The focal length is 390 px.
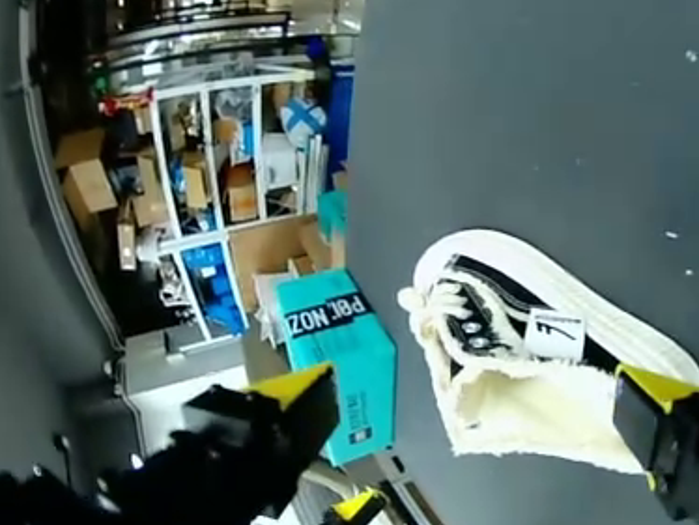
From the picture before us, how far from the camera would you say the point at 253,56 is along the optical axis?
100.38 inches

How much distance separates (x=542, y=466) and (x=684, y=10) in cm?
39.7

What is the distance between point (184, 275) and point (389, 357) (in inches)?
114.00

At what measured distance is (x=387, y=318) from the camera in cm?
61.4

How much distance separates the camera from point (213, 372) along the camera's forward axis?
3650mm

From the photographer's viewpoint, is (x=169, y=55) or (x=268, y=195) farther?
(x=268, y=195)

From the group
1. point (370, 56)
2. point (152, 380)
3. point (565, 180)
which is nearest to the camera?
point (565, 180)

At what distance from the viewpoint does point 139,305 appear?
377.3 centimetres

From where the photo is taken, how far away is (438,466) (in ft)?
1.951

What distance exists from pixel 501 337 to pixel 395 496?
4.516 ft

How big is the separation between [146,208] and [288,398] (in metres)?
2.937

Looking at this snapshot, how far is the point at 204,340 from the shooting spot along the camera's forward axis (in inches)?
147.62

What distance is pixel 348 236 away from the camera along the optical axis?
2.353ft

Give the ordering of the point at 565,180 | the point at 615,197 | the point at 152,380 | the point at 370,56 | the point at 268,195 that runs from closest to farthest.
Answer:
the point at 615,197, the point at 565,180, the point at 370,56, the point at 268,195, the point at 152,380

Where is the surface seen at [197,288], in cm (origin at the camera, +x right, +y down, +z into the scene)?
(-138.1, 25.1, 332.9)

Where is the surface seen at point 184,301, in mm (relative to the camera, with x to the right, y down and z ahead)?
(-1557, 379, 3406)

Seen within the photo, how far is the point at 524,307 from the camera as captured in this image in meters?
0.230

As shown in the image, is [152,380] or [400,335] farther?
[152,380]

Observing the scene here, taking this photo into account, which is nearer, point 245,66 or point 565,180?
point 565,180

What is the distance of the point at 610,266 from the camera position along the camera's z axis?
0.202 meters

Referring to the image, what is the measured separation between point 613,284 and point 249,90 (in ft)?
8.571

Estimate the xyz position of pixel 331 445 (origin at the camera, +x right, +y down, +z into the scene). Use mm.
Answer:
(-55, 352, 710)

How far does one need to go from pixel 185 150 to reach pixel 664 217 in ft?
9.443
